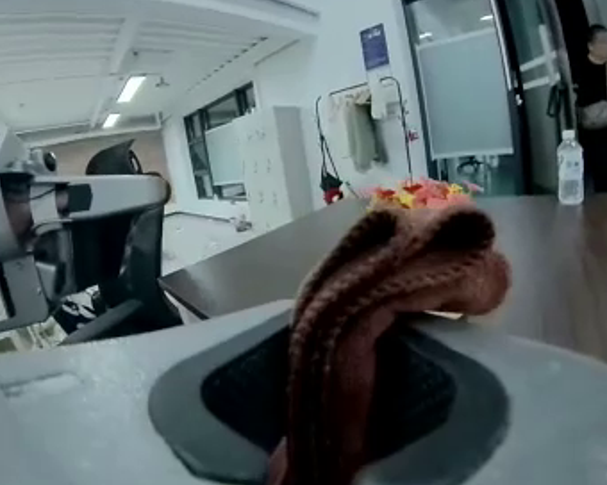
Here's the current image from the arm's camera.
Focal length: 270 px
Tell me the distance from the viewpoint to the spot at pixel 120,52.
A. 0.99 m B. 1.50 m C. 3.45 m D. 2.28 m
D
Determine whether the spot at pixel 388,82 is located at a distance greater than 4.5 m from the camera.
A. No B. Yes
A
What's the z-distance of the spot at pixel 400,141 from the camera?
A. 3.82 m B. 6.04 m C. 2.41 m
C
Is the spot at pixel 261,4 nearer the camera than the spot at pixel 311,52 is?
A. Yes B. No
A
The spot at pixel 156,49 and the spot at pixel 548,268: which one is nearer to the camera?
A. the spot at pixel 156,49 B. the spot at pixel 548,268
B
